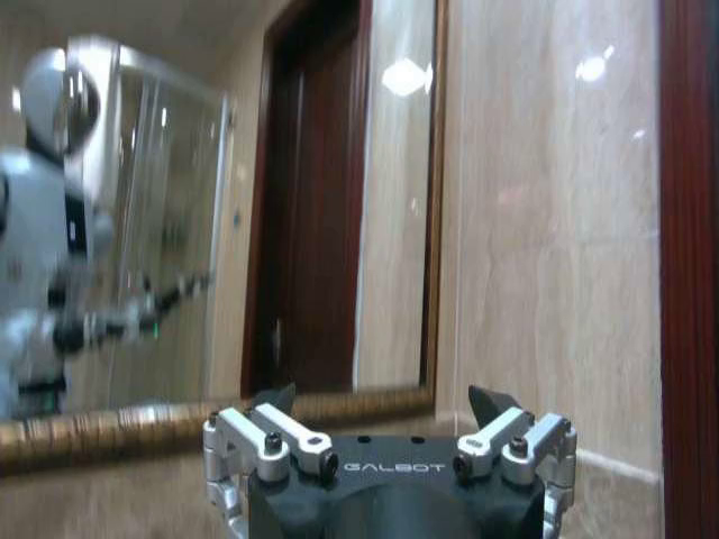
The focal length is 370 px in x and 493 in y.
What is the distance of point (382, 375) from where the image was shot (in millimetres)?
766

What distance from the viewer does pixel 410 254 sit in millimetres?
791

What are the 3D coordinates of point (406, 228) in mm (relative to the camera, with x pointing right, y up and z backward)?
(89, 72, -797)

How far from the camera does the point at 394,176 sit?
809 millimetres

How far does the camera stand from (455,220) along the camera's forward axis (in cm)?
81.2

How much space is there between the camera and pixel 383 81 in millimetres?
827

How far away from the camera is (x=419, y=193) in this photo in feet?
2.631

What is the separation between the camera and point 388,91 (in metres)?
0.825

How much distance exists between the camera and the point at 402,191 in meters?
0.806

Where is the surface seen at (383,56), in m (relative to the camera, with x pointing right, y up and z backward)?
(0.042, 0.368, -0.829)

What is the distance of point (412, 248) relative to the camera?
792 mm
